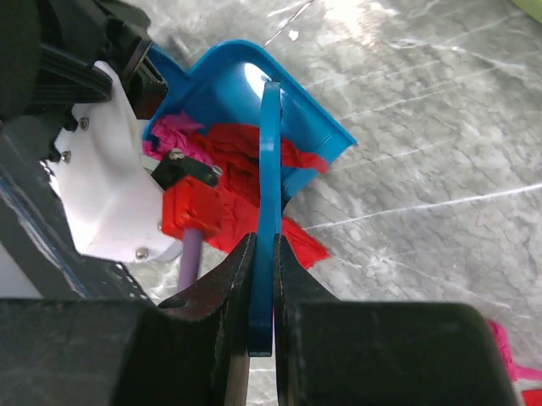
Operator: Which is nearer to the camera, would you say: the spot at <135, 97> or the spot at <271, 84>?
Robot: The spot at <135, 97>.
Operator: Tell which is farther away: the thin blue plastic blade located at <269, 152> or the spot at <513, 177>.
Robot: The spot at <513, 177>.
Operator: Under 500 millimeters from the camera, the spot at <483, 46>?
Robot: Yes.
